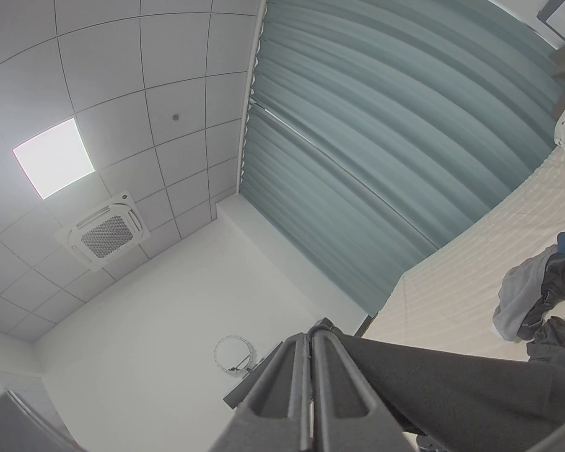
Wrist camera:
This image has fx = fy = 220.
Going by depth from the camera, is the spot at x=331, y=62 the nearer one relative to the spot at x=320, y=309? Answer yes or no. yes
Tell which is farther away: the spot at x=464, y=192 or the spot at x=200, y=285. spot at x=200, y=285
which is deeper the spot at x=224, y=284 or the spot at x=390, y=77 spot at x=224, y=284
